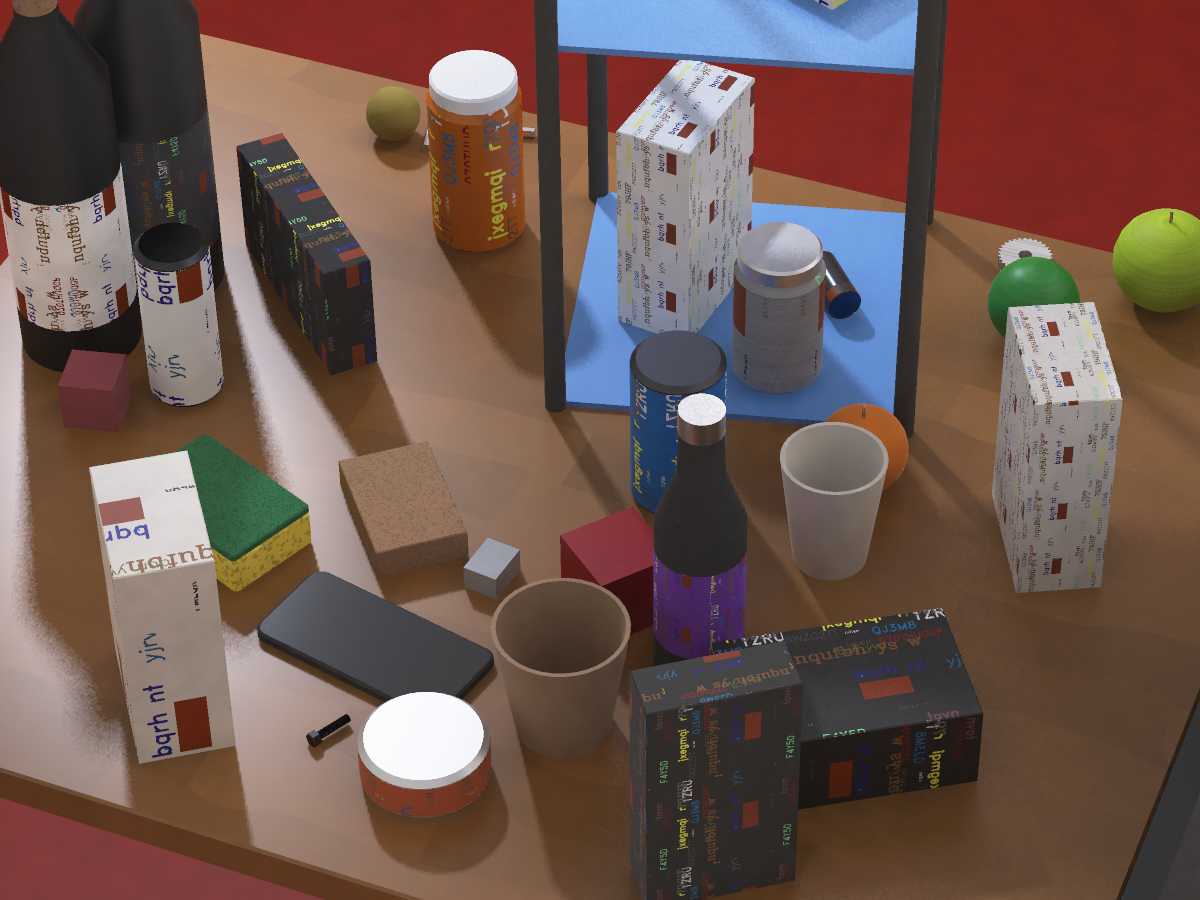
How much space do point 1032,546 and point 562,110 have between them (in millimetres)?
2061

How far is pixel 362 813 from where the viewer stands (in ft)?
7.44

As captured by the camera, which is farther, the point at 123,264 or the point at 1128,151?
the point at 1128,151

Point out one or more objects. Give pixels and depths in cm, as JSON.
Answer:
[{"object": "cup", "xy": [561, 663], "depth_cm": 233.2}]

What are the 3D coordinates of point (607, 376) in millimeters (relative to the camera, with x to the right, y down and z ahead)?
(5, -53, 2573)

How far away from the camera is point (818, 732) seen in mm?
2229

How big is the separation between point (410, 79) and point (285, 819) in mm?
2253

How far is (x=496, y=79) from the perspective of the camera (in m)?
2.61

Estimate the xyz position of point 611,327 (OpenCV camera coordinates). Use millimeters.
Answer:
(8, -90, 2614)

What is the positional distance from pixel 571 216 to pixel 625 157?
0.697 ft

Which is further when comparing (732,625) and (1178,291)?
(1178,291)

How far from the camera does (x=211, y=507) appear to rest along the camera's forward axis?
7.973 feet

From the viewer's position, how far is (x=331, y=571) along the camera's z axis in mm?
2433

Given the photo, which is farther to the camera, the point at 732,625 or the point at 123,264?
the point at 123,264

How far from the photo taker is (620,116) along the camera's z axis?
434.7 cm

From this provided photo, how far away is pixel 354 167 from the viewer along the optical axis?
276.8cm

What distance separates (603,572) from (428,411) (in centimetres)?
26.4

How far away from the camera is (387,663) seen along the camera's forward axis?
2356mm
